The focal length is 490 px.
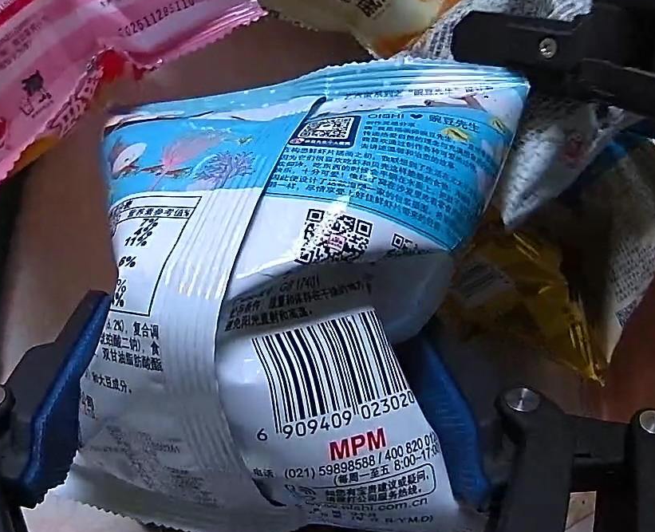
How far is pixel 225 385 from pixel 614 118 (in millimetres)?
104

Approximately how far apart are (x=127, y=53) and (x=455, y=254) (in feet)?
0.34

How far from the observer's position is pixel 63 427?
0.07m

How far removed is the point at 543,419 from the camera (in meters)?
0.07

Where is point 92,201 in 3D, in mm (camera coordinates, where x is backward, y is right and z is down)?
(-161, -83, -21)

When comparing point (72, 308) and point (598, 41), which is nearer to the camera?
point (598, 41)

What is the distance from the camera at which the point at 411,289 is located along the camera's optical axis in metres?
0.09

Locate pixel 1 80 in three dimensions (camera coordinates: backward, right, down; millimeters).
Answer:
(-100, -84, -46)

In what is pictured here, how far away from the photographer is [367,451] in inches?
2.93

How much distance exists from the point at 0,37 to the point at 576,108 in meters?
0.14

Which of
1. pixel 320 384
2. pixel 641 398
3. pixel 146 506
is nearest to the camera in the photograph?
pixel 320 384

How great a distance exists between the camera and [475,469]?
2.81 inches

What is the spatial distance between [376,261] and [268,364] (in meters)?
0.02

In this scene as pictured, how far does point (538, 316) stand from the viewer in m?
0.16

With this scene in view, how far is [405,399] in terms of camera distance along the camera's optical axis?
0.08 metres

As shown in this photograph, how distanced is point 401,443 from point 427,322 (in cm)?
2.7

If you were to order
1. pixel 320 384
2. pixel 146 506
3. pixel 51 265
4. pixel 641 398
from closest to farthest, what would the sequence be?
pixel 320 384, pixel 146 506, pixel 51 265, pixel 641 398

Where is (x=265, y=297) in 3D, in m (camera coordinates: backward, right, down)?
(-0.074, -0.009, 0.005)

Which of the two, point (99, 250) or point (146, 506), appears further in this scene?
point (99, 250)

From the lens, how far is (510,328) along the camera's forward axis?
0.567 feet

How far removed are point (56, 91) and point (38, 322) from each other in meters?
0.08

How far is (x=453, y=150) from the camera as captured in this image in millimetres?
87

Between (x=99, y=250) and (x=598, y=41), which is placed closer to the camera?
(x=598, y=41)
